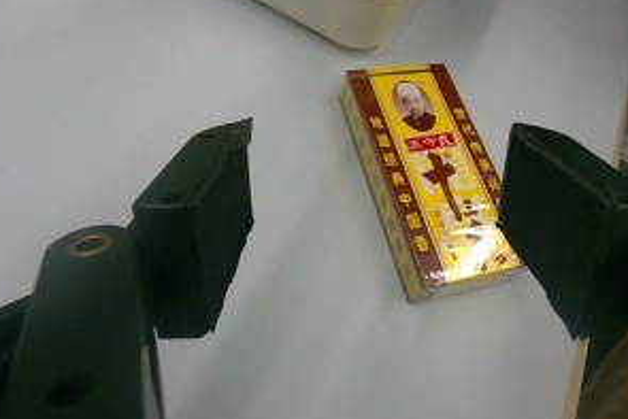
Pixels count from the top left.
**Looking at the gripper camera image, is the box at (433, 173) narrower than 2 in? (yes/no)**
No

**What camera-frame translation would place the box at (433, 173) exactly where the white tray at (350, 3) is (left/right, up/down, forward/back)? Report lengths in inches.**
left 1.6, up 3.6, forward 0.9

